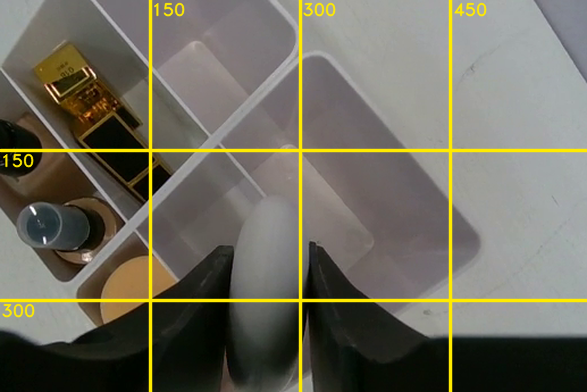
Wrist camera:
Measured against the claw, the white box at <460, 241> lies right.
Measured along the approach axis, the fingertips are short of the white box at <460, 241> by 0.5 inches.
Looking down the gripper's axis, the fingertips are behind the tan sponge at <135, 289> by 0.6 inches.
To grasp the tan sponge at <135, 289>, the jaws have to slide left.
